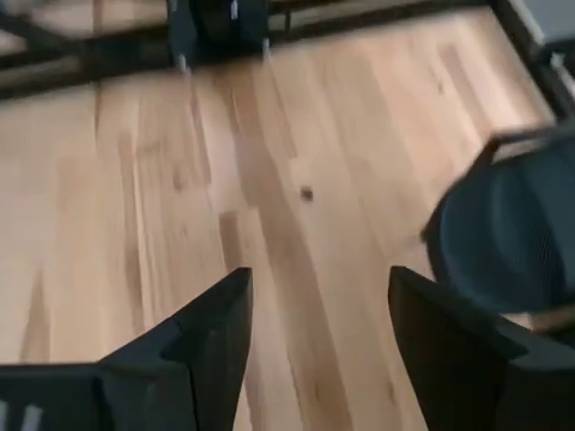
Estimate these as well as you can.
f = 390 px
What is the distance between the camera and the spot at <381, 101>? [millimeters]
468 millimeters.
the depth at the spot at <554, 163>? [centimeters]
22.8 centimeters.
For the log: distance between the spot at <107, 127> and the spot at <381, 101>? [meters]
0.336 meters.
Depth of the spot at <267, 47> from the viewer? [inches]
19.6 inches.
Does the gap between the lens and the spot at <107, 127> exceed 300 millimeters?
Yes.
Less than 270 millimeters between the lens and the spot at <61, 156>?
No.
